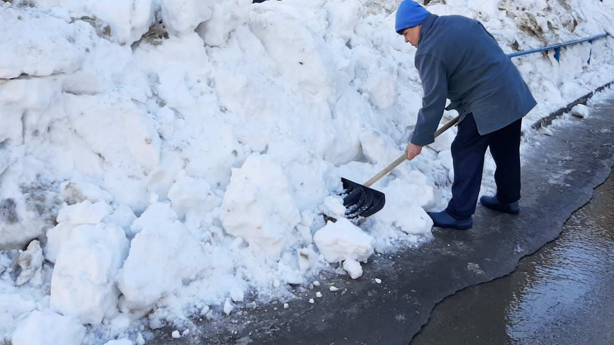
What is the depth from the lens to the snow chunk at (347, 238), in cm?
336.7
